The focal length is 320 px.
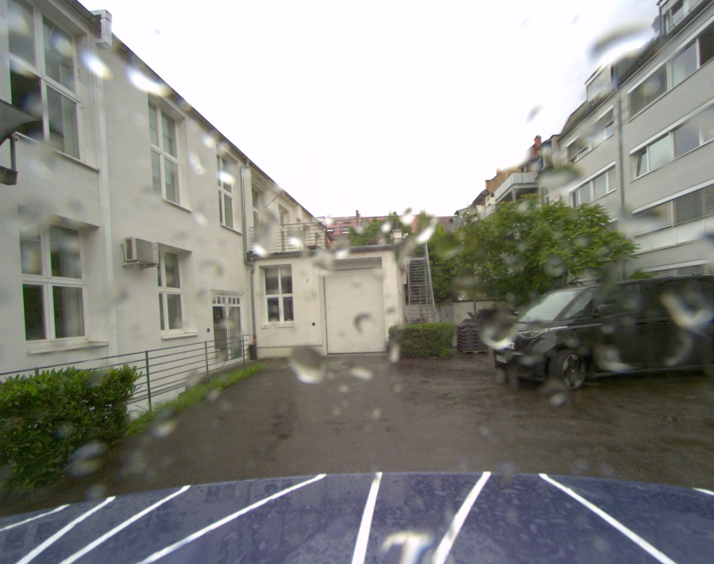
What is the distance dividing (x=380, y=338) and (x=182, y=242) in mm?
7320

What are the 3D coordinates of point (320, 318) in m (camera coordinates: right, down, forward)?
(-1.32, 1.44, 12.23)

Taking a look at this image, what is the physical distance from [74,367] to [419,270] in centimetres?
1581

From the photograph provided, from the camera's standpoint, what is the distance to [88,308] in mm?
6962

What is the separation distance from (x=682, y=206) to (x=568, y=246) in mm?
7204

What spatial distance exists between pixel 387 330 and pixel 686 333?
321 inches

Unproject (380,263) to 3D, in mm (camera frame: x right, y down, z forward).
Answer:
(976, -693, 12541)

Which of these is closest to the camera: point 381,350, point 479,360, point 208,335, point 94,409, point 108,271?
point 94,409

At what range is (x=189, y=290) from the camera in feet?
31.9

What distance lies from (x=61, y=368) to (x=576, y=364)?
358 inches

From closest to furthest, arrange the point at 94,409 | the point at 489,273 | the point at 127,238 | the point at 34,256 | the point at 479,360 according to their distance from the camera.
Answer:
the point at 94,409
the point at 34,256
the point at 127,238
the point at 479,360
the point at 489,273

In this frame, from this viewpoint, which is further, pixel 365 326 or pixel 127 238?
pixel 365 326

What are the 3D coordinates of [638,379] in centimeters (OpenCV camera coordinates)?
(476, 163, 492)

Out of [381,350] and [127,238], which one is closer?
[127,238]

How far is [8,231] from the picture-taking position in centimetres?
562

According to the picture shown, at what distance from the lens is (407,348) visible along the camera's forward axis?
9.52 m

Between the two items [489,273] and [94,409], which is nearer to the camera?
[94,409]

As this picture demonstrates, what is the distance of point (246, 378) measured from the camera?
26.8 ft

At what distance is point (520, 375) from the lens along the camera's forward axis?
5.36m

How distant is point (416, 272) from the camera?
22192mm

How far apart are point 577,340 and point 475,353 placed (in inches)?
182

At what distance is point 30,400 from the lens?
3372 mm

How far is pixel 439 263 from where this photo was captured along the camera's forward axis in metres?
22.4
